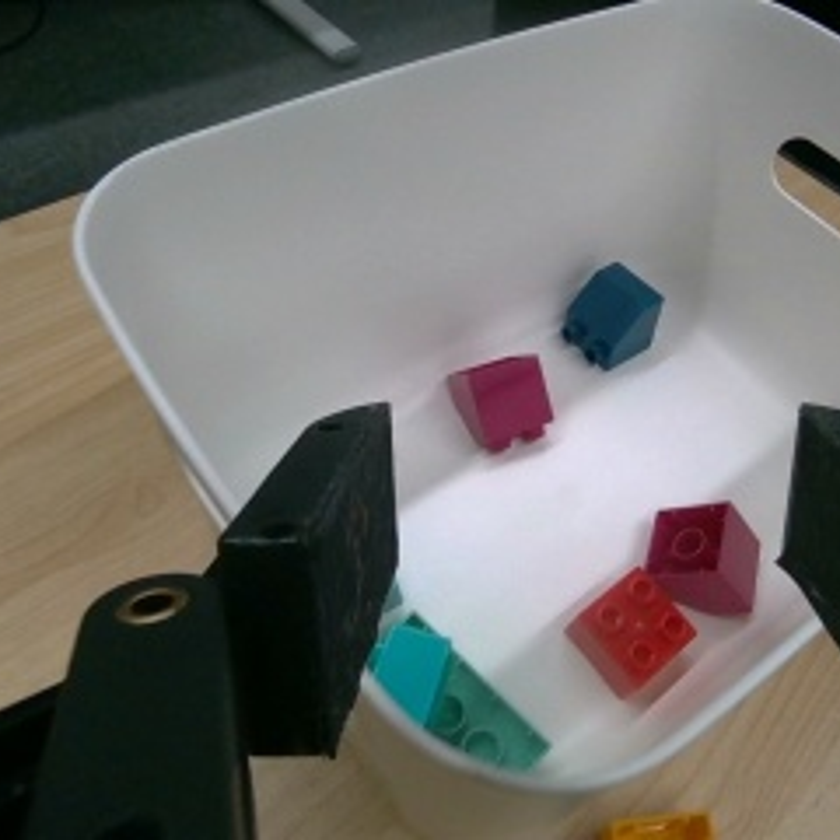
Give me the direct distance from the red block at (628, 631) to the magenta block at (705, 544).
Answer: 0.043 m
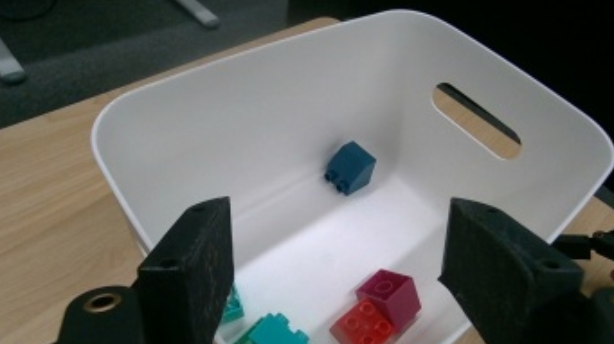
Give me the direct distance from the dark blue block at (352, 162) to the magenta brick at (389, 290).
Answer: 0.121 m
